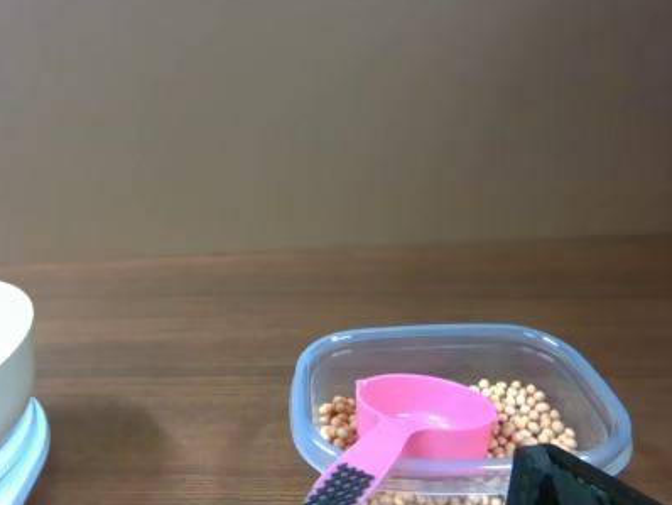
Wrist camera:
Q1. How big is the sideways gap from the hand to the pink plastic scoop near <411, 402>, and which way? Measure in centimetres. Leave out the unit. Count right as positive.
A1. +8.8

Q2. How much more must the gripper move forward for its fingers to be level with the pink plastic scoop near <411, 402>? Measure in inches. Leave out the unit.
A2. 7.5

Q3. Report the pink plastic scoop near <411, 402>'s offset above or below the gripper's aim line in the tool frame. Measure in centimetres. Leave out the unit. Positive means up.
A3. -13.7

